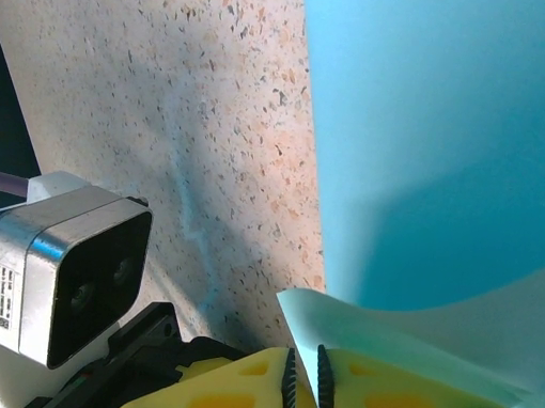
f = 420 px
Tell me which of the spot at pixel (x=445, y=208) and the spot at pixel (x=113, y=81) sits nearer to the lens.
It looks like the spot at pixel (x=445, y=208) is nearer.
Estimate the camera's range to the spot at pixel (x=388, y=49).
0.081 m.
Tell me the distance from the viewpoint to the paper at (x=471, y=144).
Somewhere near 0.072 m.
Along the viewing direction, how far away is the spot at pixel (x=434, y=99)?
About 0.076 m from the camera.
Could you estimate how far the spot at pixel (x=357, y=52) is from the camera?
The spot at pixel (x=357, y=52) sits about 0.087 m away.
